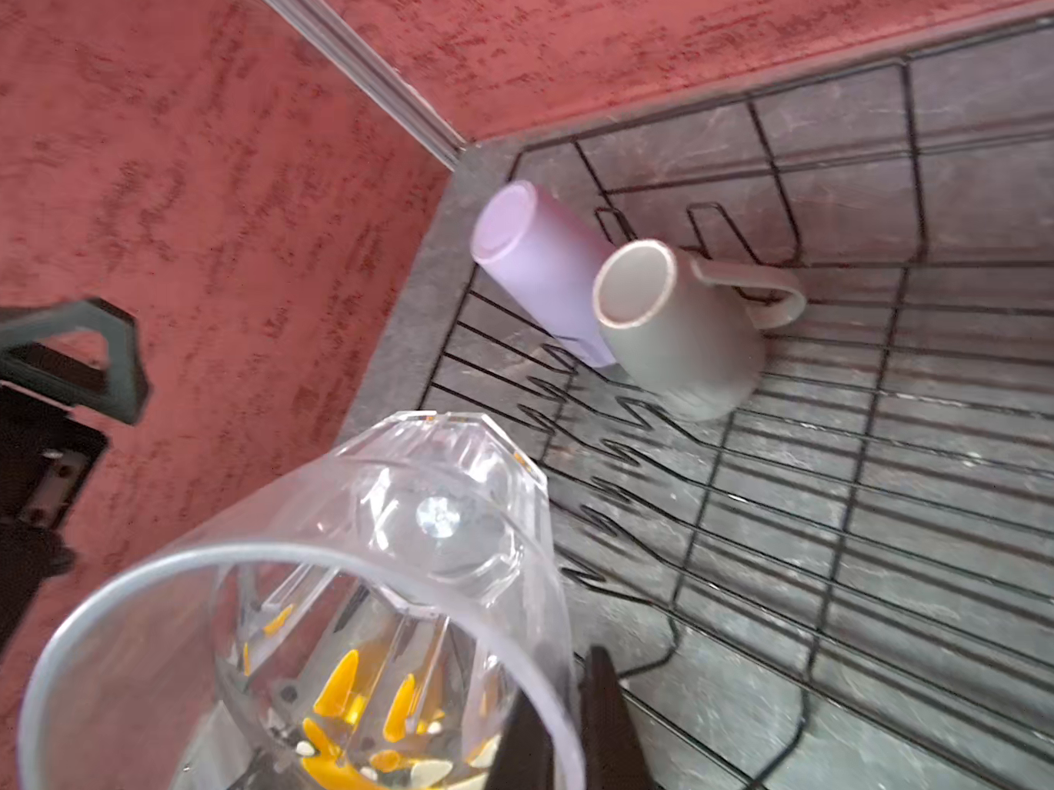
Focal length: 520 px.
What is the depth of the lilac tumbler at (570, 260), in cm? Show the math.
Actual span ~ 6.8 cm
Edge pixels: (525, 310), (595, 233)
Span in pixels = sqrt((595 - 525)**2 + (310 - 233)**2) = 104 px
Depth = focal length * actual span / span in pixels = 520 * 6.8 / 104 = 34.0 cm
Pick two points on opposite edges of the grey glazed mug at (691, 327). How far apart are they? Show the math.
Actual span ~ 9.4 cm
Edge pixels: (672, 414), (707, 260)
Span in pixels = sqrt((707 - 672)**2 + (414 - 260)**2) = 158 px
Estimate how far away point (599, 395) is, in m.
0.443
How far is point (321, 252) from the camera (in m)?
0.715
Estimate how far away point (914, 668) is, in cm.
25.9
